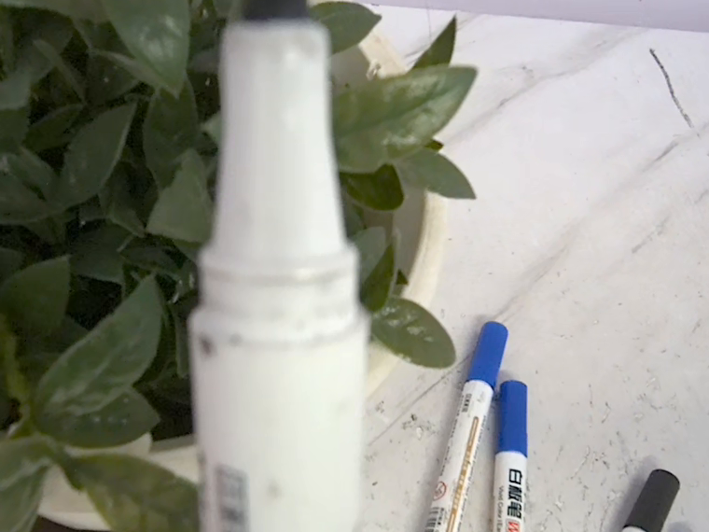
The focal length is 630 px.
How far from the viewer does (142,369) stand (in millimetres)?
95

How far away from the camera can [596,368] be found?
34.1 centimetres

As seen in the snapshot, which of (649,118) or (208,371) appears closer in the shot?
(208,371)

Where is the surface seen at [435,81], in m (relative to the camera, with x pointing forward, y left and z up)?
(0.097, -0.011, 0.025)

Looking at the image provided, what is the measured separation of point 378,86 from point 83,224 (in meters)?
0.079

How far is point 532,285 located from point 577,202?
73mm

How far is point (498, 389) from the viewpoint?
0.315 m

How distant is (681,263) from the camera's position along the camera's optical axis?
1.315 ft

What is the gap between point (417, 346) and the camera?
0.135 metres

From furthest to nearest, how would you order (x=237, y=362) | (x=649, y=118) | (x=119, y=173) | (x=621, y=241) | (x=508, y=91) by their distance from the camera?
(x=649, y=118)
(x=508, y=91)
(x=621, y=241)
(x=119, y=173)
(x=237, y=362)

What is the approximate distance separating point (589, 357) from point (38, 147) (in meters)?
0.295

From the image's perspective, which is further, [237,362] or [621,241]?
[621,241]

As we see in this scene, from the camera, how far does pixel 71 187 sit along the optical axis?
0.119 meters

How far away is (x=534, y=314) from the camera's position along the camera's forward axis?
347mm

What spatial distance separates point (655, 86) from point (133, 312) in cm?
47.7

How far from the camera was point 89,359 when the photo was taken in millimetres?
89

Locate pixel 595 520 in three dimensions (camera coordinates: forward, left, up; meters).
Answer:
(0.296, -0.111, -0.112)

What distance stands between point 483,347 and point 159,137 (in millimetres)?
224

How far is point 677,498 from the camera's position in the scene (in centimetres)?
31.5

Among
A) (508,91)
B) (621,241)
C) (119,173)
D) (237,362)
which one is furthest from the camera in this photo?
(508,91)

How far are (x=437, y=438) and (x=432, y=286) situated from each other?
0.157m

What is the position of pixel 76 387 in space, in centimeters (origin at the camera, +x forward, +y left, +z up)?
(9.1, 4.2, -1.7)
